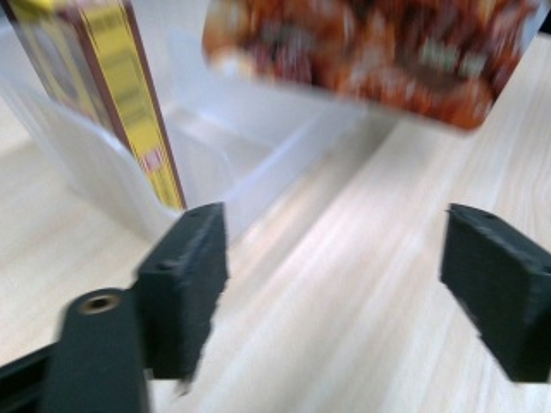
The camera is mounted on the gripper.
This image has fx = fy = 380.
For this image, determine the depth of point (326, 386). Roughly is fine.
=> 0.17 meters.
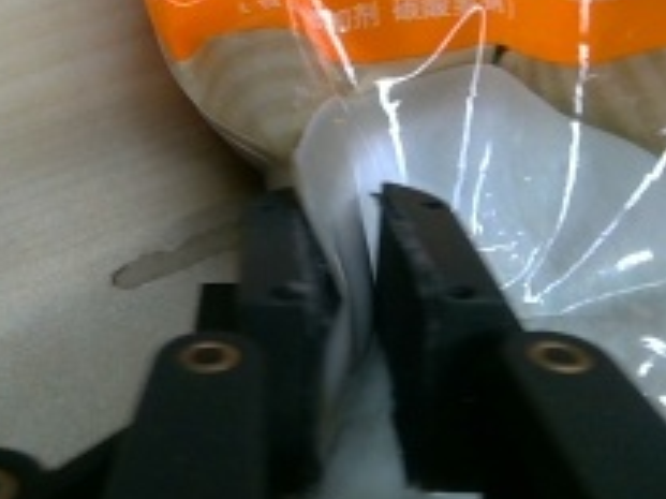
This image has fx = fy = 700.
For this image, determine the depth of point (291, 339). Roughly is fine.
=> 0.08 meters.
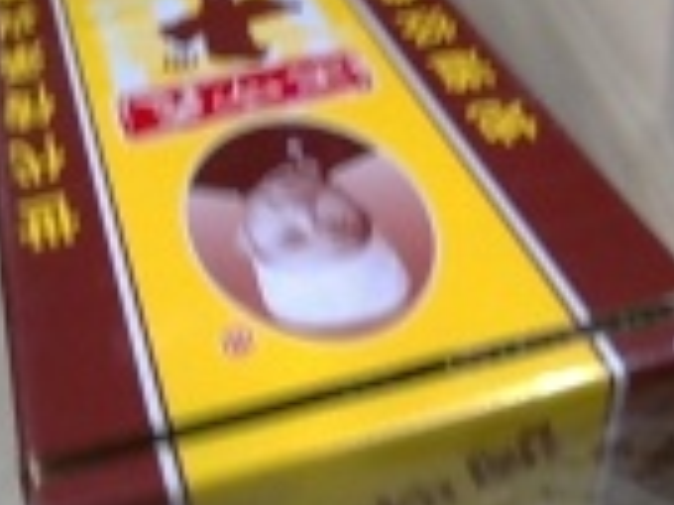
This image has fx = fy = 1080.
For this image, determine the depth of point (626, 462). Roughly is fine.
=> 0.10 meters.
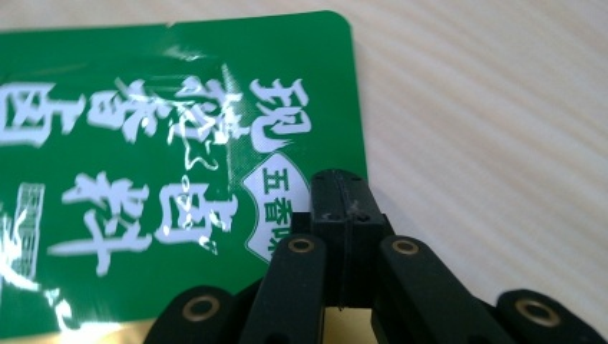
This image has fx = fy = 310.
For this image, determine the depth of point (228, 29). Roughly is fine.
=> 0.13 meters.
